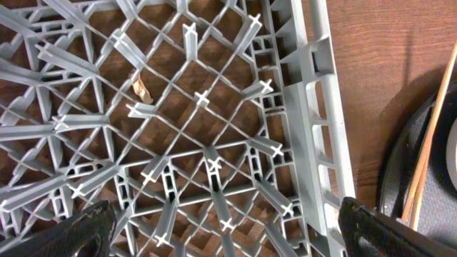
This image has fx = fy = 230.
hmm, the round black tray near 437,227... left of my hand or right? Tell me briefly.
right
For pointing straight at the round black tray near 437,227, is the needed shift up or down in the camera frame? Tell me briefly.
Move down in the image.
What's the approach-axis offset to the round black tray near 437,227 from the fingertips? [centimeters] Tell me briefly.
I'd say 16.0 cm.
